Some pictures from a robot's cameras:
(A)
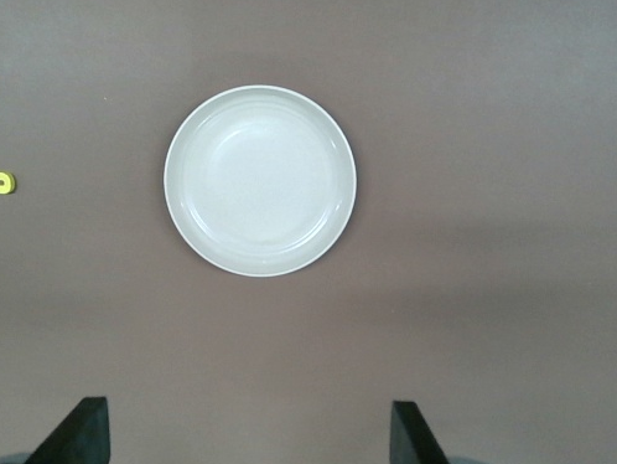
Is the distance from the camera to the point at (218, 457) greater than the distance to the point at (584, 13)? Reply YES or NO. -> YES
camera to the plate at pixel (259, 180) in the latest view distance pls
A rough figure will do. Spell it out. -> fifty-one centimetres
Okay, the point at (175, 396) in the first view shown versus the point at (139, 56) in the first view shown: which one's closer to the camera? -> the point at (139, 56) in the first view shown
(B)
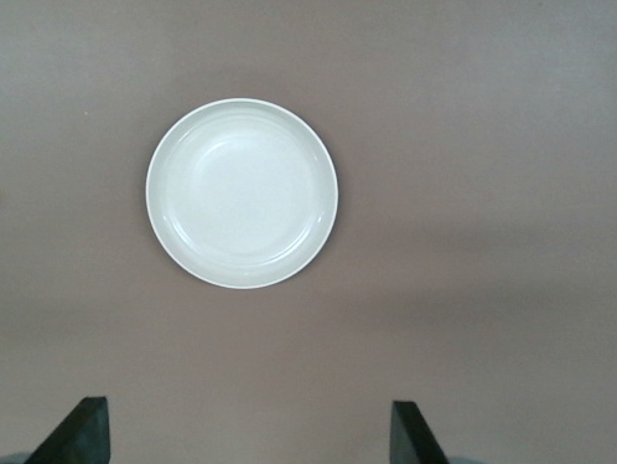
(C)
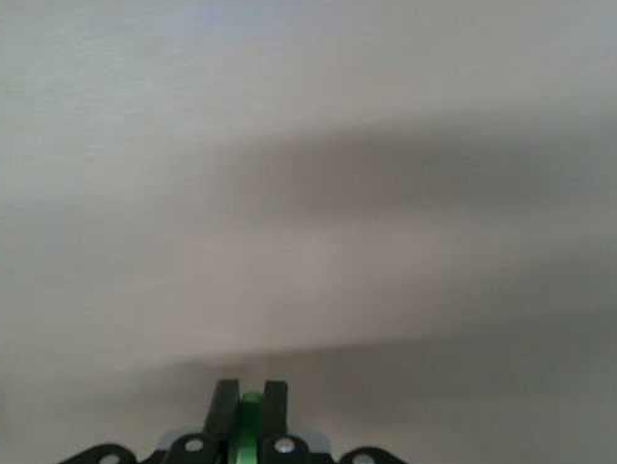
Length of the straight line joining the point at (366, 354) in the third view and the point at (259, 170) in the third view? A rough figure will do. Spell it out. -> eight centimetres
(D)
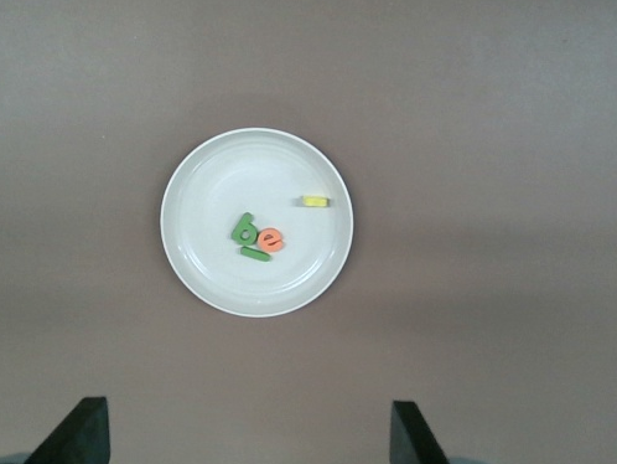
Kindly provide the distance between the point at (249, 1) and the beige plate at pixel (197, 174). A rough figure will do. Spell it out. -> eighteen centimetres
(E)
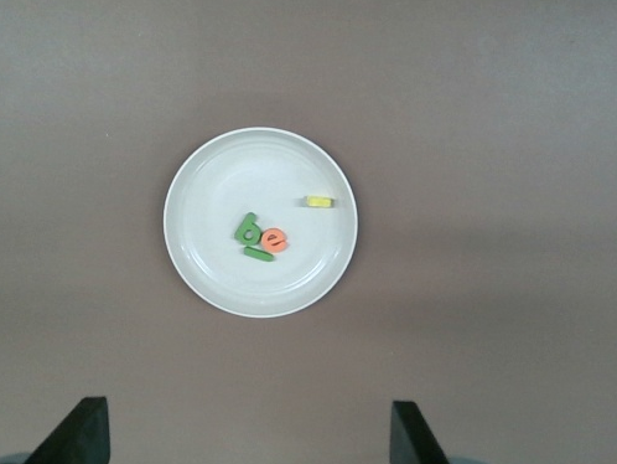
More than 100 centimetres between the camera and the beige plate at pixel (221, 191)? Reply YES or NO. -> NO
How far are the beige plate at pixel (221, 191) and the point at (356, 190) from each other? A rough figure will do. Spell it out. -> fourteen centimetres
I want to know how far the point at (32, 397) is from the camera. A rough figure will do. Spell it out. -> fifty-four centimetres
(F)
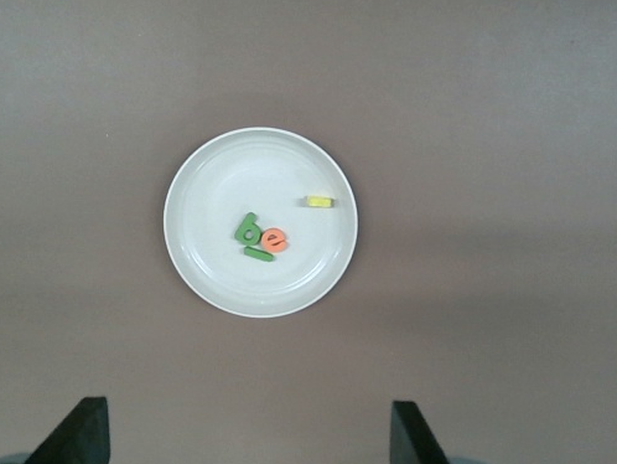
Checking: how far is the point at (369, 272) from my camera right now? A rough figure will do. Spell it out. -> fifty-three centimetres
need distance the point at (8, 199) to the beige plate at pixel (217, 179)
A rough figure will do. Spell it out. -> twenty-three centimetres
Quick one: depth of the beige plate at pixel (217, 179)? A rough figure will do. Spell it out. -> forty-nine centimetres
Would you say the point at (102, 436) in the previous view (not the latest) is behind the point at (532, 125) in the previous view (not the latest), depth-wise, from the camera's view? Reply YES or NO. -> NO
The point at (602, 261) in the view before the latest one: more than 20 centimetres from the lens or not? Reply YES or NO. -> YES
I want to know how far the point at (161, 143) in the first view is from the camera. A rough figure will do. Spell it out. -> fifty centimetres
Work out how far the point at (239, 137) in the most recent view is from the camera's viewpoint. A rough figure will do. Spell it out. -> forty-eight centimetres
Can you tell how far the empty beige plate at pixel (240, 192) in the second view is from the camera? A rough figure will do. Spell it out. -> fifty-one centimetres
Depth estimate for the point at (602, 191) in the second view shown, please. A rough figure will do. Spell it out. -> fifty-four centimetres
